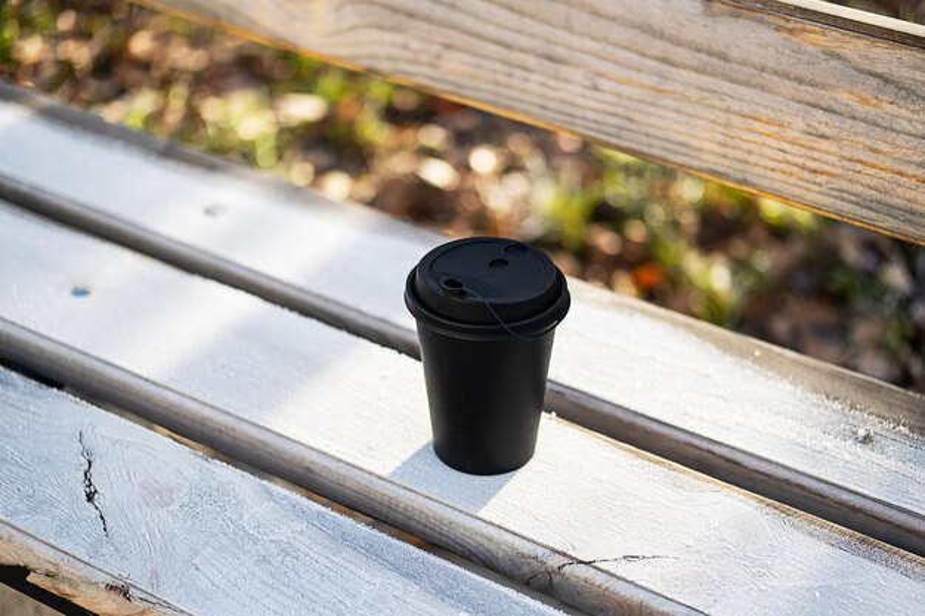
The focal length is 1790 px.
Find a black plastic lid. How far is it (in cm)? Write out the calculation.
Pixel: (488, 288)
Endpoints: (408, 284), (568, 293)
Apparent span = √((568 - 408)² + (293 - 284)²) = 160 px
Real span ≈ 8.8 cm
Depth = focal length × real span / apparent span = 1790 × 8.8 / 160 = 98.5 cm
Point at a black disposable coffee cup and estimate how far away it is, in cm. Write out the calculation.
Pixel: (485, 347)
Endpoints: (485, 471), (488, 238)
Apparent span = √((488 - 485)² + (471 - 238)²) = 233 px
Real span ≈ 13.1 cm
Depth = focal length × real span / apparent span = 1790 × 13.1 / 233 = 100.6 cm
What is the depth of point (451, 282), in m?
0.98
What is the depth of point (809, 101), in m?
1.14
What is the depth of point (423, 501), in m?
1.04
